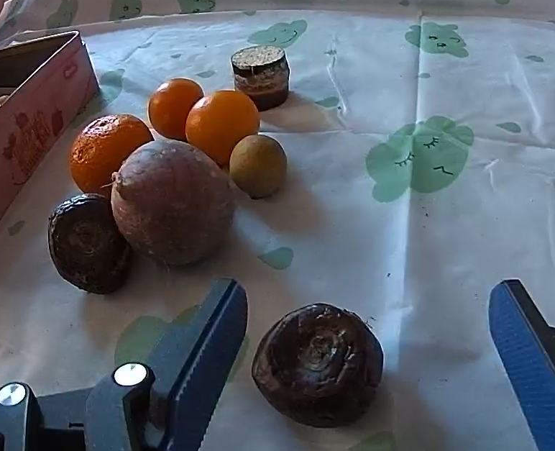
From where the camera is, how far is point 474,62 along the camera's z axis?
0.843 ft

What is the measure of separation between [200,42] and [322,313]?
0.951 ft

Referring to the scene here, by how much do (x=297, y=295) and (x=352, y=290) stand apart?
0.066ft

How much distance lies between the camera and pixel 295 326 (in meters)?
0.128

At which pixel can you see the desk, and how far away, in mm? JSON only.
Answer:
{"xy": [505, 180], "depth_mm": 180}

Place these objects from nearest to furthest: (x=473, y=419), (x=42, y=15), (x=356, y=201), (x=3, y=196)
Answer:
(x=473, y=419) → (x=356, y=201) → (x=3, y=196) → (x=42, y=15)

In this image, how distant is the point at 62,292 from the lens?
17.9 centimetres

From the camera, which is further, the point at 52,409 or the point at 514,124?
the point at 514,124

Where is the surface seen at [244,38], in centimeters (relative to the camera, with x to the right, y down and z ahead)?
(-3.1, -14.9, 33.5)

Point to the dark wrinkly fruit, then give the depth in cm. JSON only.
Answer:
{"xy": [317, 360], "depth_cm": 12.0}

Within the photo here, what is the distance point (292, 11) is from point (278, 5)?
0.025 metres

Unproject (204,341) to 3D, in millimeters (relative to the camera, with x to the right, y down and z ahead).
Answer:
(-17, 26, 95)

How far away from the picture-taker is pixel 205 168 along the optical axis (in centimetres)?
16.1

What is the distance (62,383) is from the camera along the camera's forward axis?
0.487 ft

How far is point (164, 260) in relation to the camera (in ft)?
0.543

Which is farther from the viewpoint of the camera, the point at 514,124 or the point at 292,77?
the point at 292,77

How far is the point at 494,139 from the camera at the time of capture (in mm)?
200

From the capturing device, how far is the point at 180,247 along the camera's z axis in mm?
160

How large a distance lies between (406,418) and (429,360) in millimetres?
22
